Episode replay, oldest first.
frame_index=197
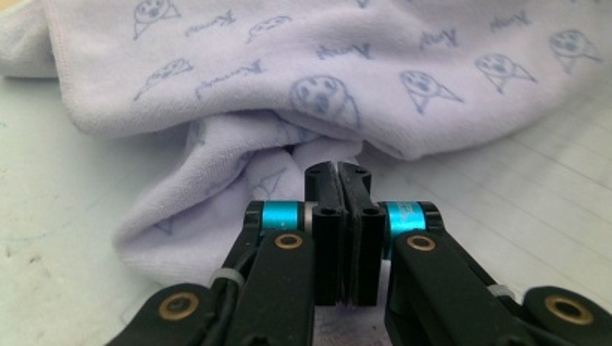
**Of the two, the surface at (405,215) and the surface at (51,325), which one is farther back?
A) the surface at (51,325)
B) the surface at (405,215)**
A

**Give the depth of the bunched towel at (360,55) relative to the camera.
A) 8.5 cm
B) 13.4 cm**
B

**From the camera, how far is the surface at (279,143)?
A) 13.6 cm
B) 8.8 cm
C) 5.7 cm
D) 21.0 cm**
A

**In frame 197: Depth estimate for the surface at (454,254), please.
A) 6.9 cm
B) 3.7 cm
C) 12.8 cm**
A

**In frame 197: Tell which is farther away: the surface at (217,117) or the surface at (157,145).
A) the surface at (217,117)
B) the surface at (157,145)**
B

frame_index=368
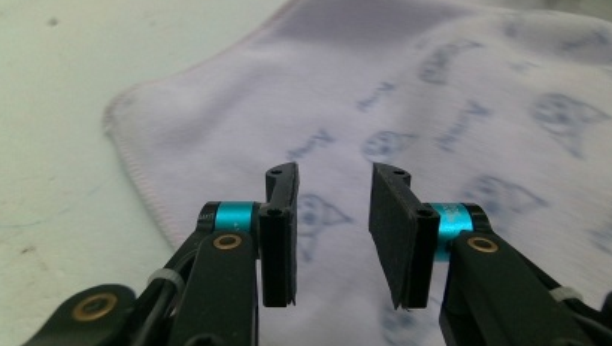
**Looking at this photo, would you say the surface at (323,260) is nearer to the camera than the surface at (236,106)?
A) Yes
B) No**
A

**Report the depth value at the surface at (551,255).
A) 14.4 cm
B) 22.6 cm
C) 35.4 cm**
A

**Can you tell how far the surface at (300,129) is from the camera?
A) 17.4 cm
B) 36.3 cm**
A

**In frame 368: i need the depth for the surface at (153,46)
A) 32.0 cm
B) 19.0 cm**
B

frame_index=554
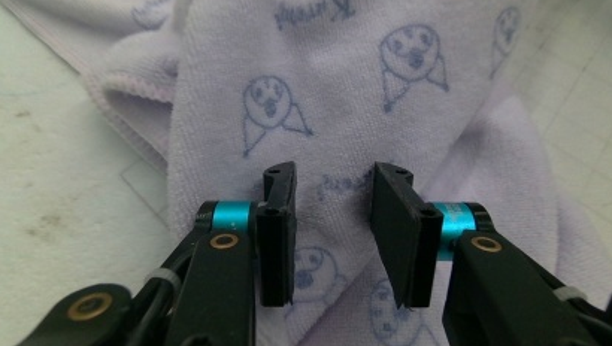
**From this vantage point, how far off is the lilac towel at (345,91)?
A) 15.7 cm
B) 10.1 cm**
B

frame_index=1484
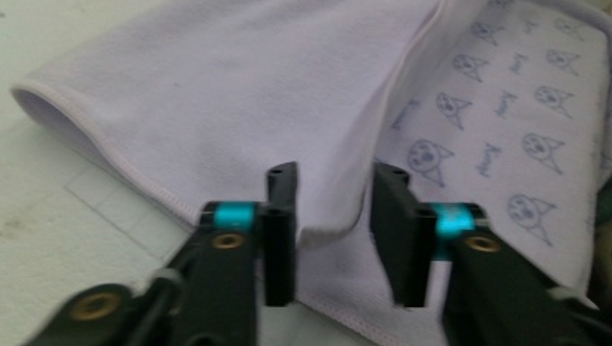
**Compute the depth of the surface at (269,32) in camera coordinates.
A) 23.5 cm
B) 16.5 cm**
A

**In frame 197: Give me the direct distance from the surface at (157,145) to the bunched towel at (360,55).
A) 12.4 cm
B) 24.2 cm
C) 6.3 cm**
A

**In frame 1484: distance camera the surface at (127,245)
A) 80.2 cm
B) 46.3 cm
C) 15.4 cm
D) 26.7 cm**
C

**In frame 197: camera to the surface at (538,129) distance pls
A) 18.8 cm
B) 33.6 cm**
A

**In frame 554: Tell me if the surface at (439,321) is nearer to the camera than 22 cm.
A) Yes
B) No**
A

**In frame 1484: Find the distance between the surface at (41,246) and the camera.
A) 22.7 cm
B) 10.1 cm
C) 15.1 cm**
C

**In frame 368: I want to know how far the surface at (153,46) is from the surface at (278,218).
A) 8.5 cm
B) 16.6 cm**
B

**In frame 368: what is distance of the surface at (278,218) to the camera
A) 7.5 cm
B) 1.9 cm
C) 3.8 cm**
A

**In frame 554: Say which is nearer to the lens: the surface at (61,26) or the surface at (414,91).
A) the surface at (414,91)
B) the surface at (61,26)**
A

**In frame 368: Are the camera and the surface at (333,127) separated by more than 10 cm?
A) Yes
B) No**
A

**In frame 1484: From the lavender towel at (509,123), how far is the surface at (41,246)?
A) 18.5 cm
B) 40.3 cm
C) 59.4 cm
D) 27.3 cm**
D

